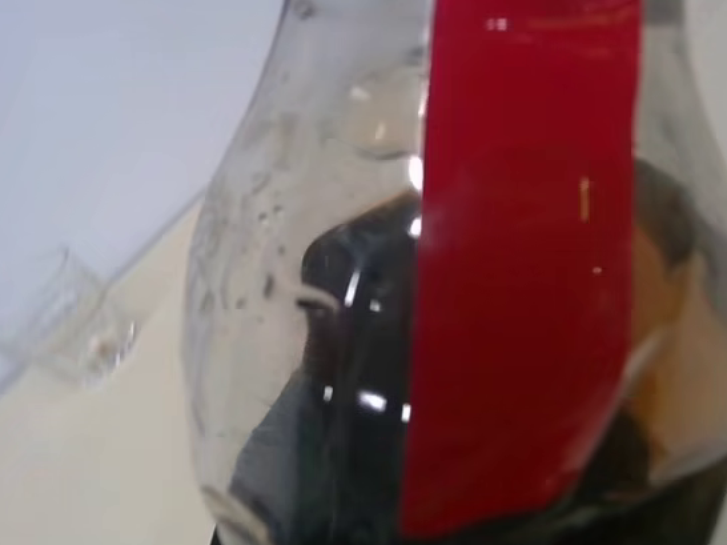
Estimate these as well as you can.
> How far away from the viewer does the spot at (12,400) sit, in inches? Answer in JSON.
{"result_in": 17.1}
> So which is further, the spot at (266,369) or the spot at (531,464)? Answer in JSON.
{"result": "spot at (266,369)"}
> I want to know how far the spot at (51,396) is from the spot at (48,363). [inches] Answer in JSON.
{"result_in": 1.1}
> Which one is closer up, the spot at (284,323) or the spot at (1,388)? Answer in JSON.
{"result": "spot at (284,323)"}
> how far is the spot at (531,464) from the spot at (1,388) in real life
[inches] Answer in JSON.
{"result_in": 19.6}
> Tell me how far into the scene the spot at (48,363) sits, measured from the camera. [inches] Answer in JSON.
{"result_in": 15.9}
> Checking: how far is the spot at (51,396) from my camera right now, in inches? Answer in JSON.
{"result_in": 16.1}
